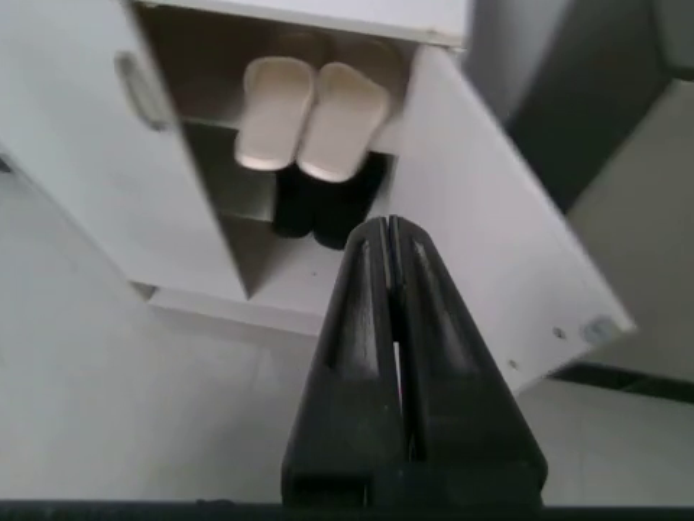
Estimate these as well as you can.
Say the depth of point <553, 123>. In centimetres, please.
I'd say 62.1 centimetres.
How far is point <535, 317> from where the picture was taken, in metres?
Roughly 0.375 metres.
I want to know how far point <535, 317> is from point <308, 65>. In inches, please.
About 17.5 inches apart.
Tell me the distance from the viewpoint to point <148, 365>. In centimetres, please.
It's 115.4 centimetres away.
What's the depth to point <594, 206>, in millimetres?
It's roughly 537 millimetres from the lens.
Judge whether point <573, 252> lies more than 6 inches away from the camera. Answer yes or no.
yes
